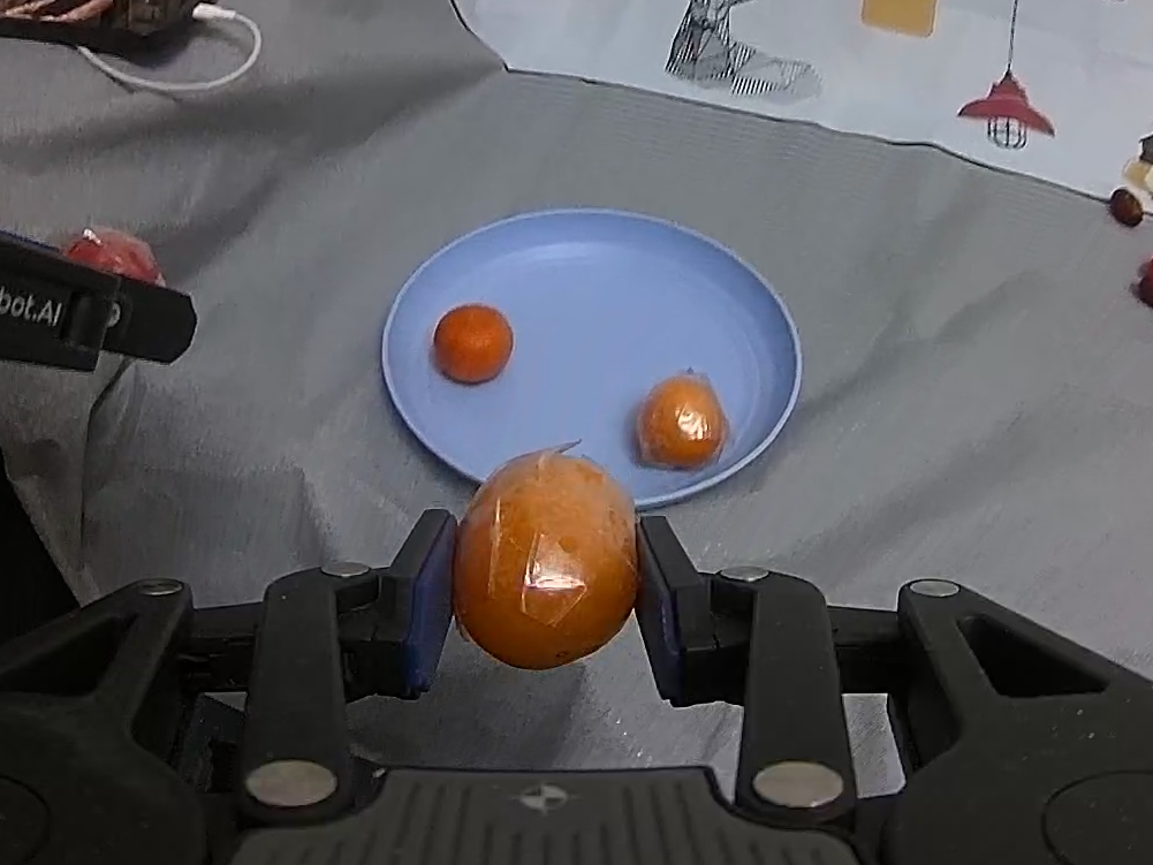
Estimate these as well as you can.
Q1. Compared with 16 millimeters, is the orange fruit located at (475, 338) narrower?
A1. Nope.

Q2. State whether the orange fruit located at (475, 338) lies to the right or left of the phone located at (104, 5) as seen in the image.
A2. Right.

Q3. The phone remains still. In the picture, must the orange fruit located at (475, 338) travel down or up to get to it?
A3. Up.

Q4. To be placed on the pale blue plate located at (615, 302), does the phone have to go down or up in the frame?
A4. Down.

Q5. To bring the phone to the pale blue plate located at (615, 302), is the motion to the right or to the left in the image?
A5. Right.

